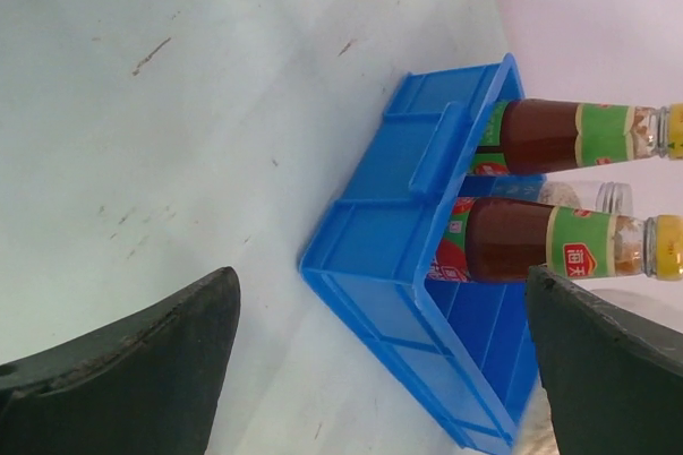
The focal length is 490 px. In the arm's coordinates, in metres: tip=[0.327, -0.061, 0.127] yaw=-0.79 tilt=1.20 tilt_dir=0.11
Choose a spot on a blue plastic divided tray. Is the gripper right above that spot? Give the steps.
Blue plastic divided tray: pixel (442, 329)
Spot straight below the gripper: (154, 254)
Offset right in the image ~ 0.113 m
Offset up in the image ~ -0.049 m
Image right, in the arm's axes = (cos(yaw), sin(yaw)) = (cos(-0.79), sin(-0.79)) = (0.704, -0.710)
Image up, in the arm's axes = (-sin(yaw), cos(yaw)) = (0.710, 0.704)
Move = offset right * image right + offset up * image up = 0.113 * (0.704, -0.710) + (-0.049) * (0.710, 0.704) = (0.045, -0.115) m
New position = tip + move = (0.327, -0.061) + (0.045, -0.115) = (0.372, -0.176) m
Length of the move = sqrt(0.045**2 + (-0.115)**2) = 0.123 m
Lined up (within 0.02 m)? 0.123 >= 0.02, so no
